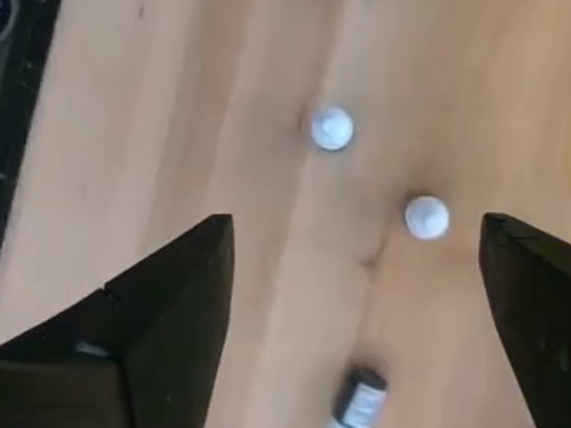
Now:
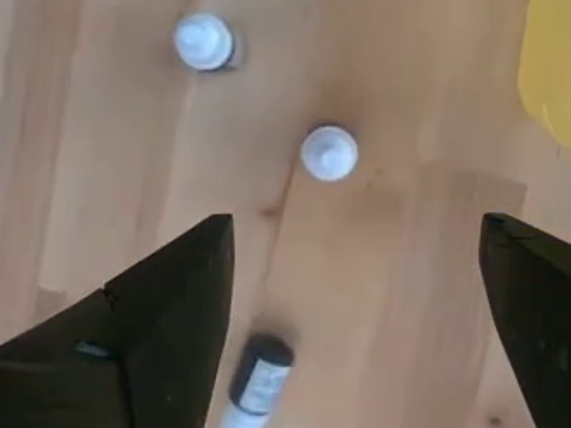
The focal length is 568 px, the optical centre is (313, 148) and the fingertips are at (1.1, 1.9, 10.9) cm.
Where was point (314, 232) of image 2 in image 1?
[408, 281]
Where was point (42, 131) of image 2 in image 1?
[191, 189]
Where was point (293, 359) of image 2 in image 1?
[386, 385]
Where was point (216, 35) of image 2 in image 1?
[345, 125]
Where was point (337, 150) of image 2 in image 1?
[435, 216]
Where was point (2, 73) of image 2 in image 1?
[162, 143]
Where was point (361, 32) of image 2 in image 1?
[449, 122]
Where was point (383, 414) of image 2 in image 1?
out of view
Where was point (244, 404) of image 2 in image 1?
[347, 421]
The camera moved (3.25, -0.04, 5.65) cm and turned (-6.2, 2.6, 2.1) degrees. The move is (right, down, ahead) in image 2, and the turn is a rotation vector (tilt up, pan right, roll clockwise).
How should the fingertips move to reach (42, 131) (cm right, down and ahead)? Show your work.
In image 1: (191, 189)
Lens distortion: small
Corrected for the turn = (191, 189) rotated by (6.2, -2.6, -2.1) degrees = (165, 133)
Parallax in x = 165 - 42 = 123 px
Pixels from centre = 165 - 313 = -148 px
Depth = (focal length · move right - pixels from centre · move ahead) / parallax = (568 · 3.25 - (-148) · 5.65) / 123 = (1846 - (-836.2)) / 123 = 2682.2 / 123 = 21.8 cm
Right of the camera = (x - centre x) · depth / focal length = (42 - 313) · 21.8 / 568 = -10.4 cm
Down from the camera = (y - centre y) · depth / focal length = (131 - 148) · 21.8 / 568 = -0.7 cm
Offset = (right, down, depth) - fingertips = (-10.4, -0.7, 21.8) - (1.1, 1.9, 10.9) = (-11.5, -2.6, 10.9) cm
Between the fingers? no
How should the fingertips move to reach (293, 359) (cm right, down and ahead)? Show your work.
In image 1: (386, 385)
Lens distortion: small
Corrected for the turn = (386, 385) rotated by (6.2, -2.6, -2.1) degrees = (365, 313)
Parallax in x = 365 - 293 = 72 px
Pixels from centre = 365 - 313 = 52 px
Depth = (focal length · move right - pixels from centre · move ahead) / parallax = (568 · 3.25 - 52 · 5.65) / 72 = (1846 - 293.8) / 72 = 1552.2 / 72 = 21.6 cm
Right of the camera = (x - centre x) · depth / focal length = (293 - 313) · 21.6 / 568 = -0.8 cm
Down from the camera = (y - centre y) · depth / focal length = (359 - 148) · 21.6 / 568 = 8.0 cm
Offset = (right, down, depth) - fingertips = (-0.8, 8.0, 21.6) - (1.1, 1.9, 10.9) = (-1.9, 6.1, 10.7) cm
Between the fingers? no
